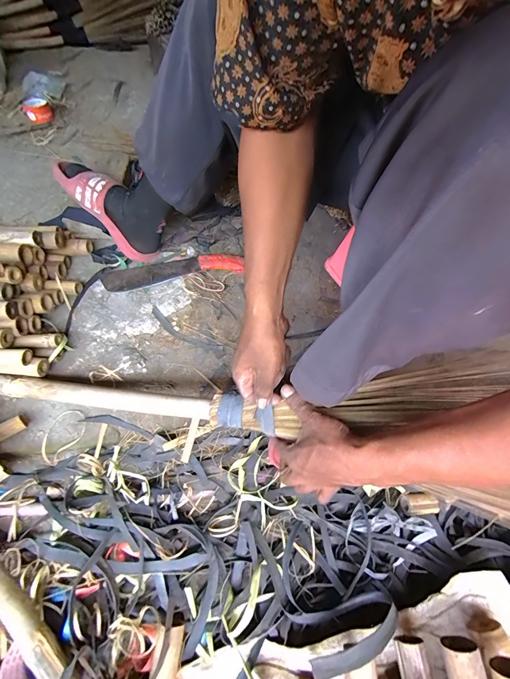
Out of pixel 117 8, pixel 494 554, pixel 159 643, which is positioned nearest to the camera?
pixel 159 643

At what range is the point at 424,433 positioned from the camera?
0.968ft

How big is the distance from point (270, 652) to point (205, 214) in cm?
85.2

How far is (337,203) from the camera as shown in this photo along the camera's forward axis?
0.483 metres

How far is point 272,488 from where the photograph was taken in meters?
0.532

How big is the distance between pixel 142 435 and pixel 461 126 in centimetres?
56.9

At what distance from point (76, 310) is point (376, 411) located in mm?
577

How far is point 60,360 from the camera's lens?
543 millimetres

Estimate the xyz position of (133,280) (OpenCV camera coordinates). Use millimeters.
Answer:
(-258, -126, 641)

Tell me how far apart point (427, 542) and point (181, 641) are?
1.301 ft

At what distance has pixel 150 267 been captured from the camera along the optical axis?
662 mm

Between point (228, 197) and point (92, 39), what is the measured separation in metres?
1.403

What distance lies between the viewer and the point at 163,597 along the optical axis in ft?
1.505

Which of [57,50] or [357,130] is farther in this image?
[57,50]

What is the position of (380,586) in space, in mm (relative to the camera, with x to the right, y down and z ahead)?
(189, 373, 455)

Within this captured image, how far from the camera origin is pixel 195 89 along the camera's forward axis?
0.465 metres

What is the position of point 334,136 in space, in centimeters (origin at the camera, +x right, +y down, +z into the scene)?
(10.7, -27.6, 40.9)

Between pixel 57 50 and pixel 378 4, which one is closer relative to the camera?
pixel 378 4

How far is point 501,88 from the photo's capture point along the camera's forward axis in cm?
12.4

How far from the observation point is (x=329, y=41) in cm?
25.0

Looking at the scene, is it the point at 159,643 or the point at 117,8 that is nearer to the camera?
the point at 159,643

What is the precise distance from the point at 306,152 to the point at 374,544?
576 millimetres

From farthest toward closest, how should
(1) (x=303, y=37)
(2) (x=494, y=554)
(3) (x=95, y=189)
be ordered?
(3) (x=95, y=189) > (2) (x=494, y=554) > (1) (x=303, y=37)
